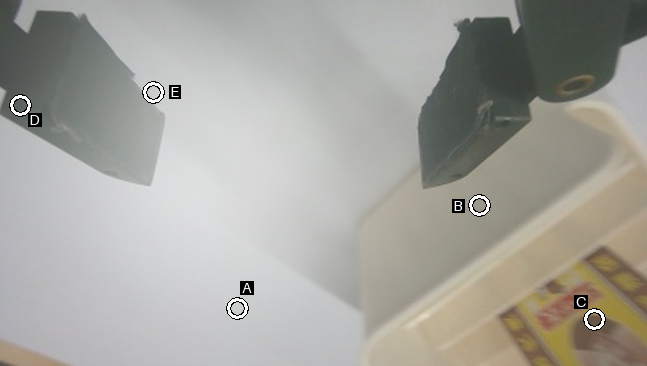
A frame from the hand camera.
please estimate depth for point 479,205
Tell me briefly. I'd say 12.7 cm.
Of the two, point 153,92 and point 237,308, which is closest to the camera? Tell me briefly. That's point 153,92.
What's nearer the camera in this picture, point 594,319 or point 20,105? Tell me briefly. Point 20,105 is closer.
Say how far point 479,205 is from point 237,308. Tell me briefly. Roughly 18.5 cm in a straight line.
